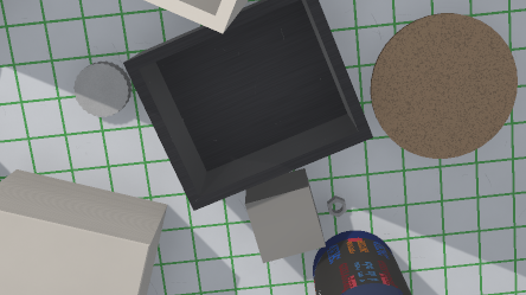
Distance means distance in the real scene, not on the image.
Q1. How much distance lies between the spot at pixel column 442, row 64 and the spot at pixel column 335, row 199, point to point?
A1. About 12.2 cm.

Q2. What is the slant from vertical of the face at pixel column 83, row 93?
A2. About 90 degrees.

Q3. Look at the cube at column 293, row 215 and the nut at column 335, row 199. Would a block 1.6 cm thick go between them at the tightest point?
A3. No.

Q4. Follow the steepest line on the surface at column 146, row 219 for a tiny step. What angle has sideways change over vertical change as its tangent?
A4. About 0 degrees.

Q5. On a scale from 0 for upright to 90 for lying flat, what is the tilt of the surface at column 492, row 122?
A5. About 90 degrees.

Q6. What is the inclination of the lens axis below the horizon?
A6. About 76 degrees.

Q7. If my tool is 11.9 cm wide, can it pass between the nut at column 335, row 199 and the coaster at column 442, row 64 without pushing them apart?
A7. No.

